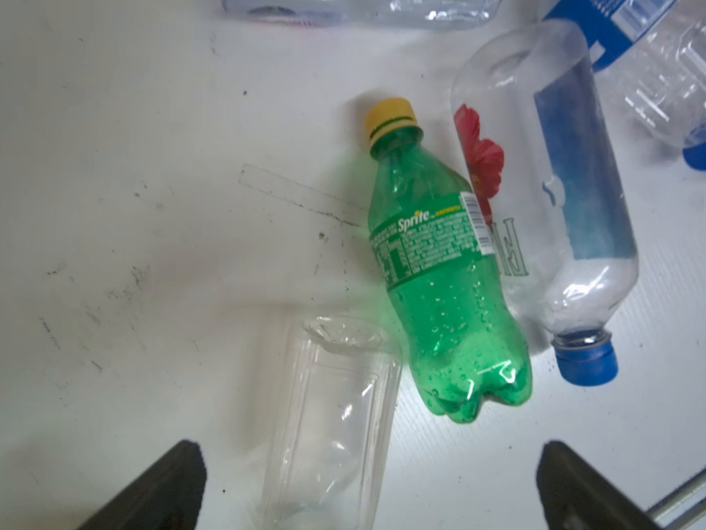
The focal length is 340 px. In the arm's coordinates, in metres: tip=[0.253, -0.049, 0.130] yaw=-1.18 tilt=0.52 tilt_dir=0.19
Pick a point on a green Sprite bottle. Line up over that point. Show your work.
Green Sprite bottle: at (440, 278)
Where the gripper would land: (348, 361)
Error right in the image ≈ 0.040 m
Error up in the image ≈ 0.047 m
Image right, in the arm's axes = (cos(yaw), sin(yaw)) = (cos(-1.18), sin(-1.18)) = (0.381, -0.925)
Image up, in the arm's axes = (-sin(yaw), cos(yaw)) = (0.925, 0.381)
Move = error right · image right + error up · image up = 0.040 · (0.381, -0.925) + 0.047 · (0.925, 0.381) = (0.059, -0.019) m
Goal = tip + move = (0.253, -0.049) + (0.059, -0.019) = (0.312, -0.068) m
Distance to move = √(0.059² + (-0.019)²) = 0.062 m
Already lined up (within 0.02 m)? 0.062 ≥ 0.02, so no
